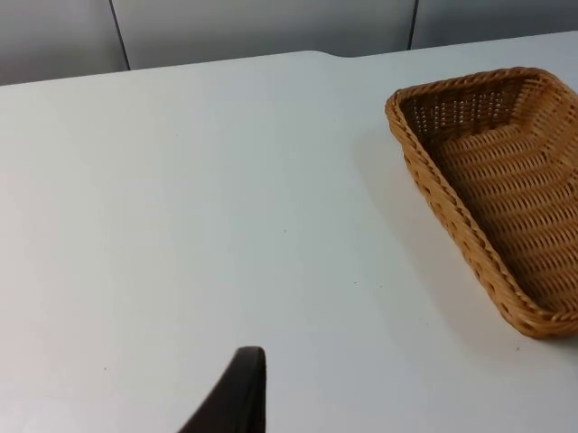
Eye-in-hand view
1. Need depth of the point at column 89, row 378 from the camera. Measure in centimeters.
45.1 cm.
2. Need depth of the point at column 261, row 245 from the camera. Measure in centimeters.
54.1 cm.
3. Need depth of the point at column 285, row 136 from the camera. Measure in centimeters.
65.2 cm.
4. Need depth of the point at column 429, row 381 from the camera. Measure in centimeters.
44.5 cm.
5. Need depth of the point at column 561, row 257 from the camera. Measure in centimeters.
52.3 cm.
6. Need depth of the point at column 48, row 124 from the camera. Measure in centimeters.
67.3 cm.
